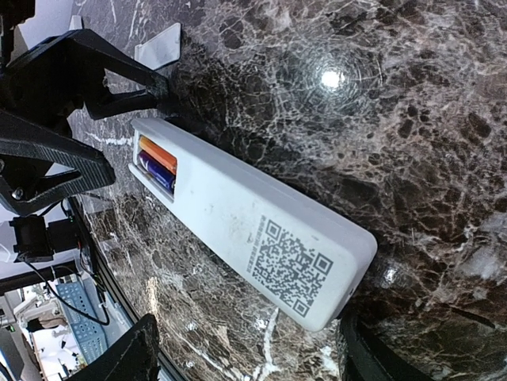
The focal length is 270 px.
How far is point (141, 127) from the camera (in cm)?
14.7
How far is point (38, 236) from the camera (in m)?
0.387
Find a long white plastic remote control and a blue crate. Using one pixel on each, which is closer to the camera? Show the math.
Long white plastic remote control: pixel (298, 252), depth ≈ 8.0 cm
Blue crate: pixel (89, 332), depth ≈ 56.3 cm
Compare the depths: 8.0 < 56.3
Closer to the camera: long white plastic remote control
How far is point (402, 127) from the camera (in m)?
0.070
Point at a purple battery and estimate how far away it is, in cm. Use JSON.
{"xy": [166, 178], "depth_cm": 13.1}
